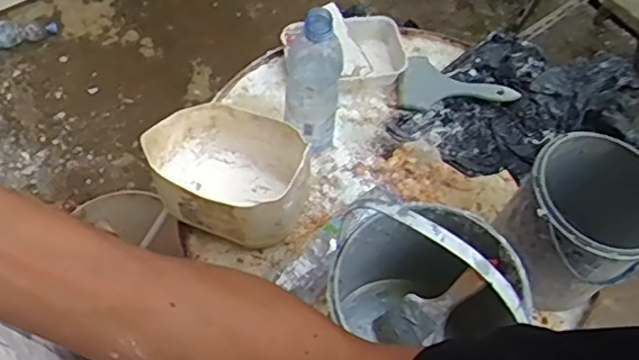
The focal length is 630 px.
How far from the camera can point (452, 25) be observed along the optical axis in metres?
2.494

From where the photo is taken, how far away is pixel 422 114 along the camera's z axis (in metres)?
0.917

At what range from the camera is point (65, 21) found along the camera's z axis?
2.322 metres

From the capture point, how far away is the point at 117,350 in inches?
12.40

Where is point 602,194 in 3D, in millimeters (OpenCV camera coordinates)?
(323, 16, 716)

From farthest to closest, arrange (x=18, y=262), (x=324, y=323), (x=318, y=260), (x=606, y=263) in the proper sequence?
(x=318, y=260) > (x=606, y=263) > (x=324, y=323) > (x=18, y=262)

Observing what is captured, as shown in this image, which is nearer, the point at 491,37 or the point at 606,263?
the point at 606,263

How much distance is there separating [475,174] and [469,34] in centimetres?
177.4

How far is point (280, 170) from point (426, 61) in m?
0.314

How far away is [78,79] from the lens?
7.120ft

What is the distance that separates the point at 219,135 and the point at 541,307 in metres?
0.468

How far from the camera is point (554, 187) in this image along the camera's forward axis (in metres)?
0.728

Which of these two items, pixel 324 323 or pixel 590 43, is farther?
pixel 590 43

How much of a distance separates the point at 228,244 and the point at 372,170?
0.736 ft

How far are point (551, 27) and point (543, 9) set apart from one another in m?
0.317

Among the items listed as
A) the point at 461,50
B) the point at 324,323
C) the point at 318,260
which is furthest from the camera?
the point at 461,50

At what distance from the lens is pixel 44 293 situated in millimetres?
293

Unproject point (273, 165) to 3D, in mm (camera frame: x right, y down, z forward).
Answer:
(-62, -19, 849)

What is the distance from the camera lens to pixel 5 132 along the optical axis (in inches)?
80.16

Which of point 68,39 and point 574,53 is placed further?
point 574,53

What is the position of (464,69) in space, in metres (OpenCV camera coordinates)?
(0.225, -0.173, 0.976)

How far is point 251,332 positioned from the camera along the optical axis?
346 millimetres

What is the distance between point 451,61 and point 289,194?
44.2cm
